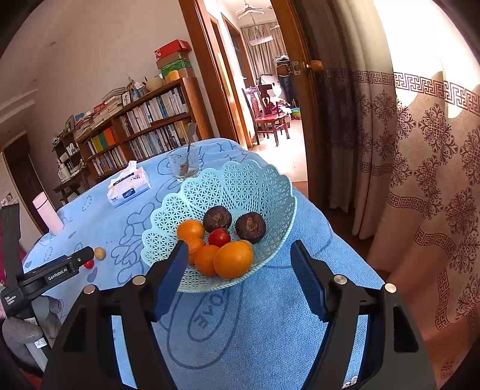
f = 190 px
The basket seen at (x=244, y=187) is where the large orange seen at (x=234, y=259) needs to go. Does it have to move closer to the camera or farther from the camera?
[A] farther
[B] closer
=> A
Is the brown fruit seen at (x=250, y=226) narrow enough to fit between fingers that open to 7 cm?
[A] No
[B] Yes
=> B
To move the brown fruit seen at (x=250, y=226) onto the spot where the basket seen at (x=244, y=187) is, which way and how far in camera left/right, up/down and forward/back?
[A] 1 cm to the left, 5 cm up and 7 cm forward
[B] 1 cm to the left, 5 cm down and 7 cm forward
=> A
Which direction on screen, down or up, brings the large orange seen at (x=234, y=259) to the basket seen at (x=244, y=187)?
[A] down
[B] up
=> B
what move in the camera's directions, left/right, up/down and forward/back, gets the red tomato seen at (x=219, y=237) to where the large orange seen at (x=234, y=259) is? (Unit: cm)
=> 2 cm to the right, 1 cm down and 5 cm back
